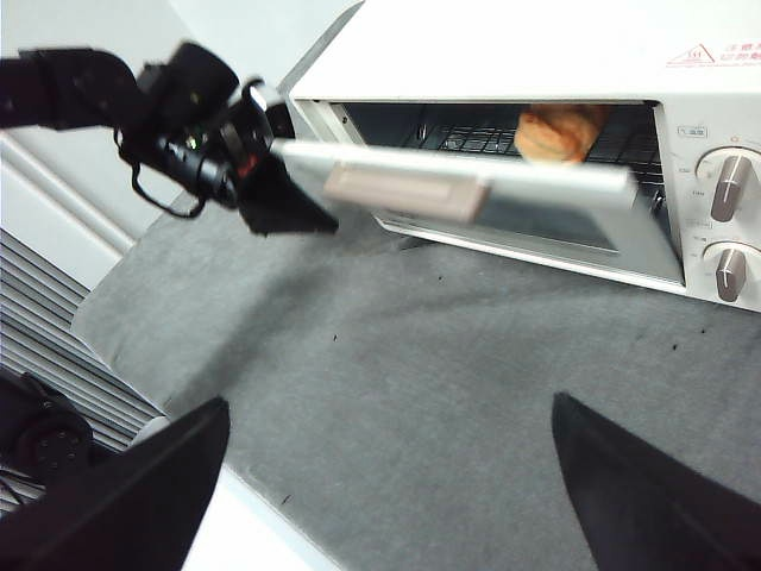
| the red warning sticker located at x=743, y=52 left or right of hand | right |
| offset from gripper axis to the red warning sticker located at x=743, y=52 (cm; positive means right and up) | (16.2, 8.2) |
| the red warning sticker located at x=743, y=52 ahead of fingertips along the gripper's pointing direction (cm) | 16.4 |
